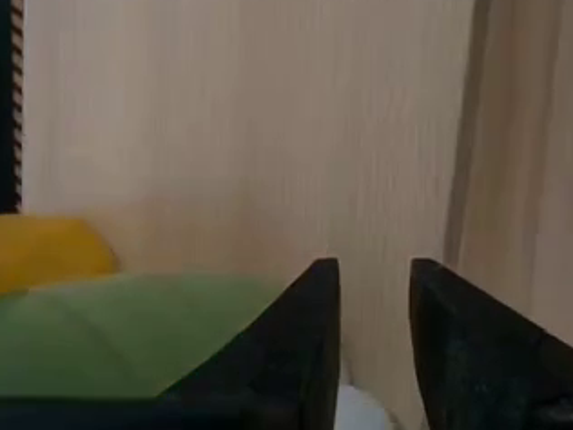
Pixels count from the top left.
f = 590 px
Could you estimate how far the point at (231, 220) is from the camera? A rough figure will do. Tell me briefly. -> 0.18 metres from the camera.
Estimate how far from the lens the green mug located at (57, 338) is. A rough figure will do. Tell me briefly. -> Looks like 0.12 metres.
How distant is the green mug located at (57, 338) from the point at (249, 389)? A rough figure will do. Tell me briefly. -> Just about 0.08 metres.
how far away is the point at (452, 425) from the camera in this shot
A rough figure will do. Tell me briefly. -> 0.08 metres from the camera.
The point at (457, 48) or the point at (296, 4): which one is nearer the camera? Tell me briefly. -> The point at (457, 48) is closer to the camera.
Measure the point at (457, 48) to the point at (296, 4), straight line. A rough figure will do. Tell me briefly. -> roughly 0.05 metres
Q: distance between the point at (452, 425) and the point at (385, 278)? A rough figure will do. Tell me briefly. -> About 0.08 metres, straight-line.
